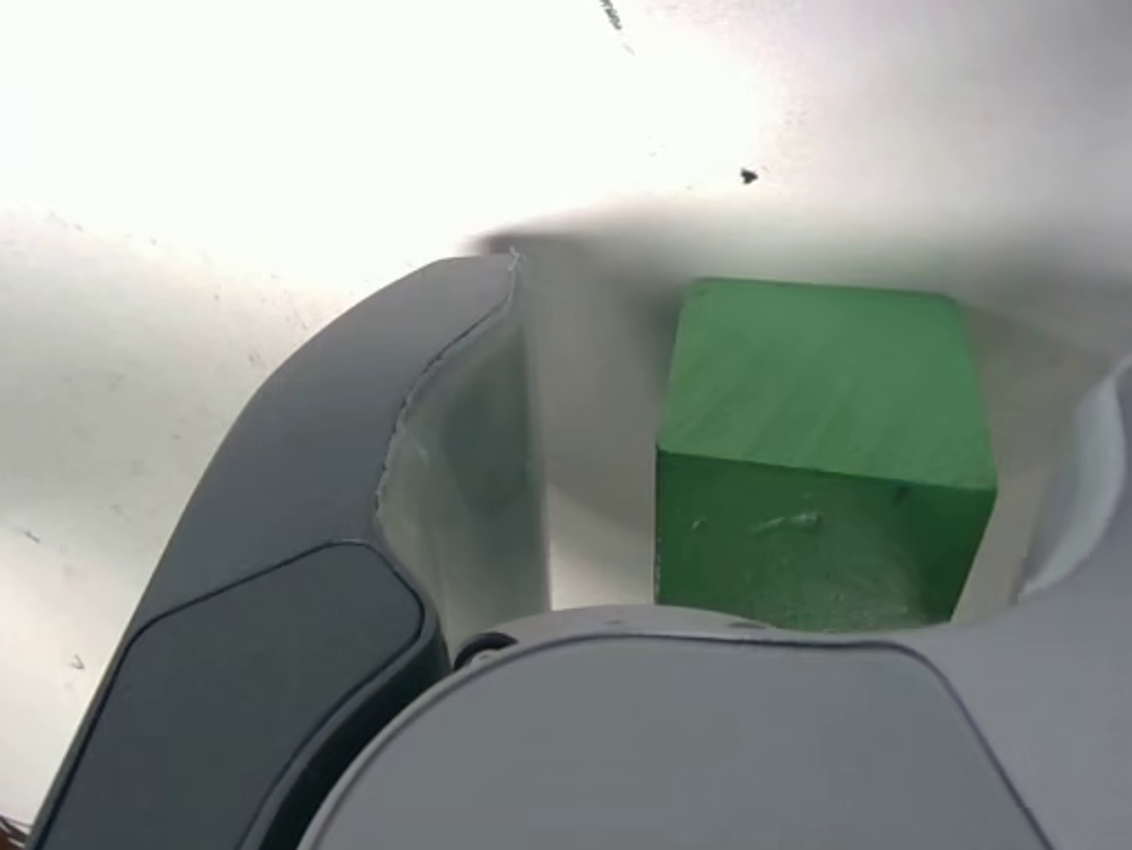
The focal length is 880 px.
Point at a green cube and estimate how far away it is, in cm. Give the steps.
Position in the image: (828, 446)
Endpoints: (656, 446), (993, 470)
Size in pixels = √((993 - 656)² + (470 - 446)²) = 338 px
Actual size ≈ 3.9 cm
Distance = focal length · actual size / size in pixels = 880 · 3.9 / 338 = 10.2 cm
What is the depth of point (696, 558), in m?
0.117
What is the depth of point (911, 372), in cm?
11.4
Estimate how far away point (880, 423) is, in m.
0.107
